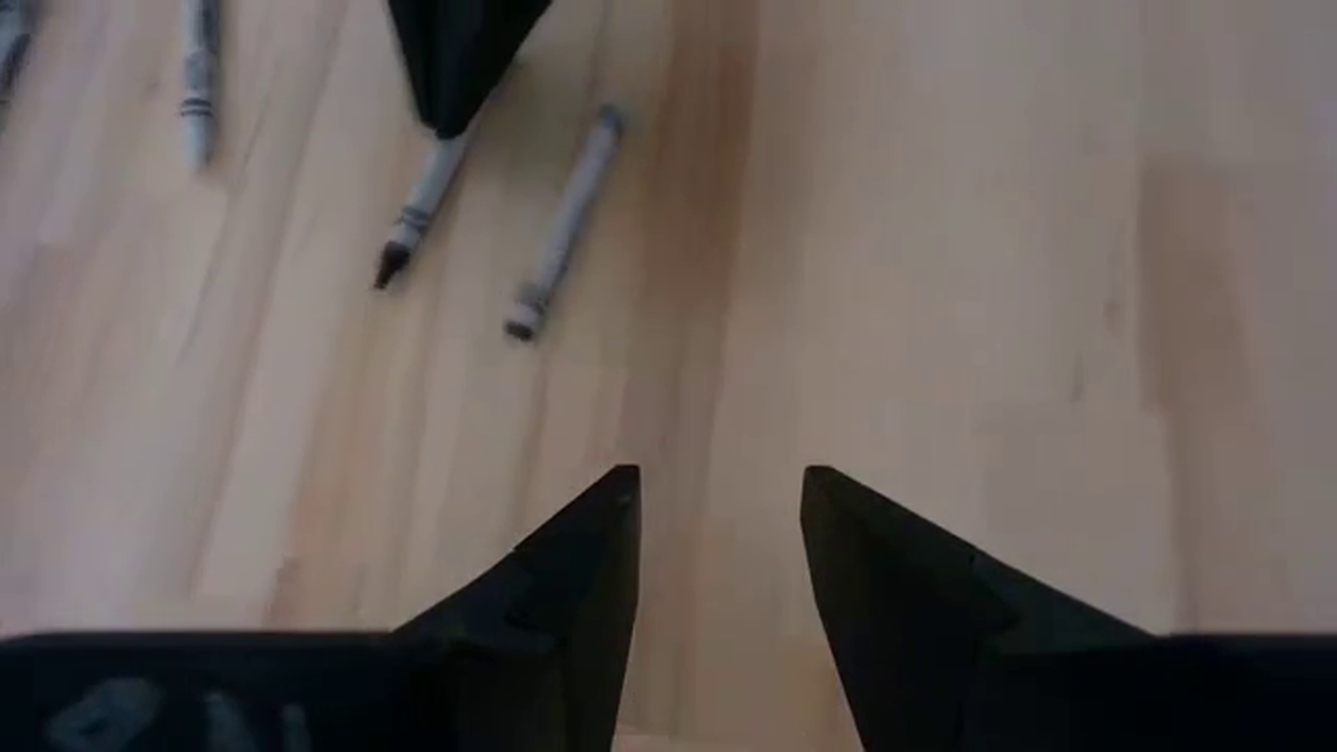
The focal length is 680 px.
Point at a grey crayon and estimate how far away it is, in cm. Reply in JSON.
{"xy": [535, 293], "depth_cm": 19.6}
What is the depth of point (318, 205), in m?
0.213
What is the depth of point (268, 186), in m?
0.217
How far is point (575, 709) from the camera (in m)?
0.061
